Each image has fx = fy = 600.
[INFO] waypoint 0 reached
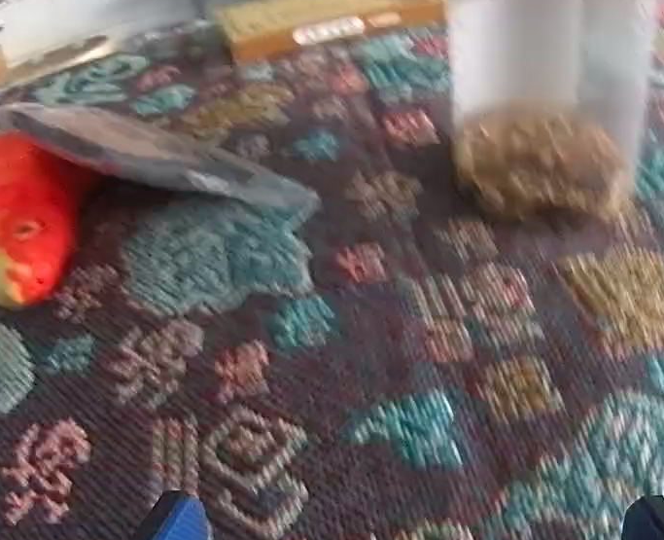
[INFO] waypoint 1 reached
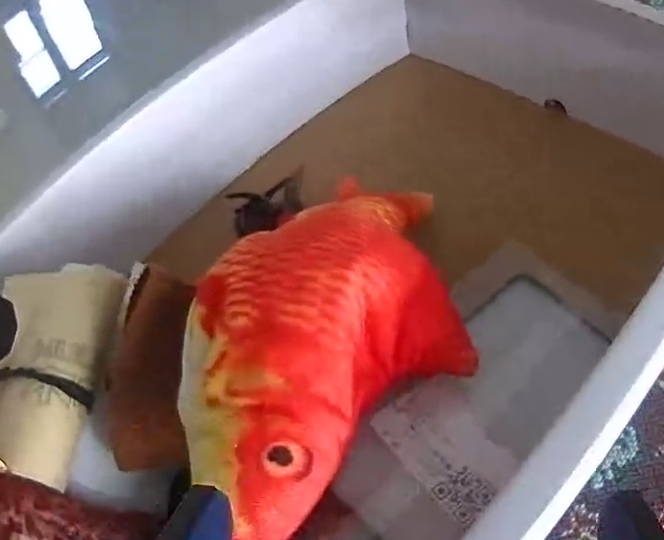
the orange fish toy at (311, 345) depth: 19.7 cm
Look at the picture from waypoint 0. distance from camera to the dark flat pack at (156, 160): 24.0 cm
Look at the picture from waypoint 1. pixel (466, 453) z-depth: 24.0 cm
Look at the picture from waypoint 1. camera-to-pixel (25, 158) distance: 172.5 cm
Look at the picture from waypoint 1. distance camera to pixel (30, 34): 243.7 cm
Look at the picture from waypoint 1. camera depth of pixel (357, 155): 41.6 cm
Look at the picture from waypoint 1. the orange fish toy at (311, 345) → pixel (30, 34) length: 290.1 cm
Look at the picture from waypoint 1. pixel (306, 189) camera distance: 40.6 cm
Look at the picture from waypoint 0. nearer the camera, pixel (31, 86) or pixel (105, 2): Pixel (31, 86)
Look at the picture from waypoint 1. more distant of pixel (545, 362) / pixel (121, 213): Pixel (121, 213)
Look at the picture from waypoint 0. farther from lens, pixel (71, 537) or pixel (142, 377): Pixel (142, 377)
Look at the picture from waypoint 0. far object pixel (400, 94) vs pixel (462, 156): Pixel (400, 94)
